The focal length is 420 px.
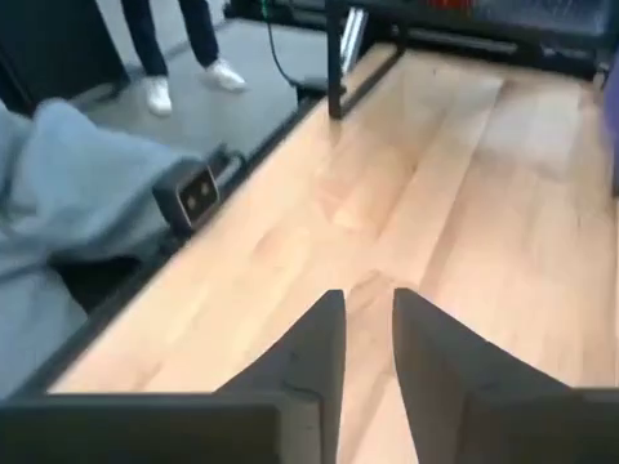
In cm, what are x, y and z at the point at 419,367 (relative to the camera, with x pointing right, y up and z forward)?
(2.2, -2.7, 8.3)

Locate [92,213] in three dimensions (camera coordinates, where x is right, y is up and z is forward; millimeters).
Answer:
(-305, 26, 607)

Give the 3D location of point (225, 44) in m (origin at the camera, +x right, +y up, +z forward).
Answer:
(-0.546, 1.223, 2.779)

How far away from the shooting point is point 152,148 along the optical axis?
2.215ft

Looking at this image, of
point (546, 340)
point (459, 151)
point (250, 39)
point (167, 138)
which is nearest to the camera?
point (546, 340)

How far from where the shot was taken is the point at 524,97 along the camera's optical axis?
0.51 meters

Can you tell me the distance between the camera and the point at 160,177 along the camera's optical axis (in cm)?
35.2

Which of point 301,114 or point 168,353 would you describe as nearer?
point 168,353

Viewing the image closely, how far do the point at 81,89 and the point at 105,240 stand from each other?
6.644 ft

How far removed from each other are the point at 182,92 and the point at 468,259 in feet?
7.57

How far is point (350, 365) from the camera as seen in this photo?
0.28 m

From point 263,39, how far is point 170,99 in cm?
89.4

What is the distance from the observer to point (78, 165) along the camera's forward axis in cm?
61.8

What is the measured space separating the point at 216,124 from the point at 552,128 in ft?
6.02

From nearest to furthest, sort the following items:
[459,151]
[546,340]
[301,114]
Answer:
[546,340] → [459,151] → [301,114]

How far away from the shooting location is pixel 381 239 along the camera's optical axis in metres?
0.36

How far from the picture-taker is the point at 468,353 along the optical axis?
69mm

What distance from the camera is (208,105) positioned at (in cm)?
223.3

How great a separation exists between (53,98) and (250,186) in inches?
87.61

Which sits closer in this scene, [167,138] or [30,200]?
[30,200]

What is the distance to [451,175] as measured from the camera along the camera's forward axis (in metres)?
0.41

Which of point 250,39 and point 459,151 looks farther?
point 250,39

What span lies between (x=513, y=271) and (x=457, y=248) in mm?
48
